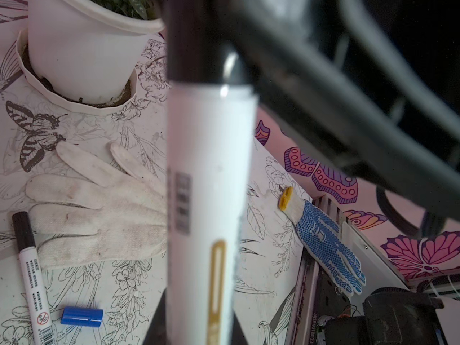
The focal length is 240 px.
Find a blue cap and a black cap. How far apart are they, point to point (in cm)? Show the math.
Blue cap: pixel (75, 315), depth ≈ 21.7 cm
Black cap: pixel (20, 218), depth ≈ 22.9 cm
Offset in the image plane ≈ 9.8 cm
Depth offset = 22.9 − 21.7 = 1.2 cm
Straight-line distance = √(offset in the image plane² + depth offset²) = √(9.8² + 1.2²) = 9.9 cm
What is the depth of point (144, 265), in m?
0.28
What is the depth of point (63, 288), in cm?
23.1
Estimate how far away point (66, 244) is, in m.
0.24
